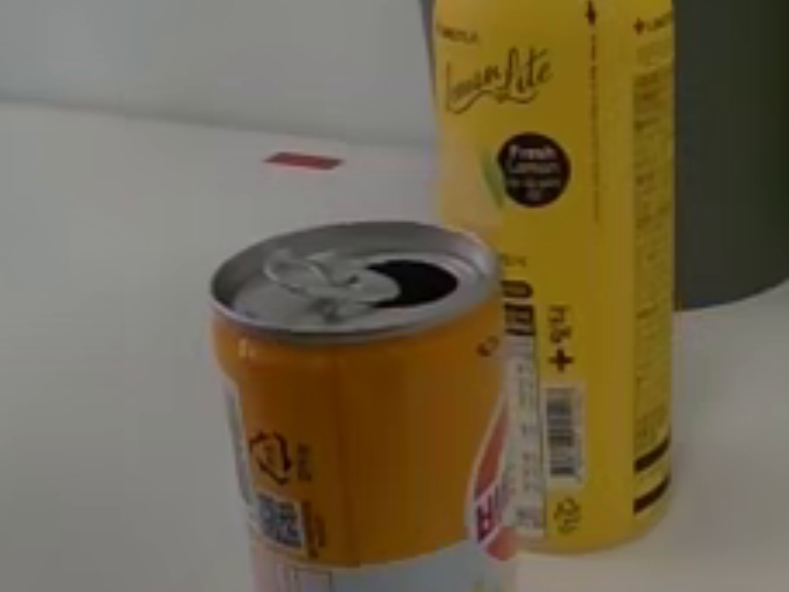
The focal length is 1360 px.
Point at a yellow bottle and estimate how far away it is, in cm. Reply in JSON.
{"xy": [548, 57], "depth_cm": 33.3}
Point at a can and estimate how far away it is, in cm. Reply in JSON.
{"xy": [365, 403], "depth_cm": 22.5}
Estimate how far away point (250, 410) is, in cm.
23.3
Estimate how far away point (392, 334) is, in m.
0.223
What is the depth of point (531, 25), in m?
0.332
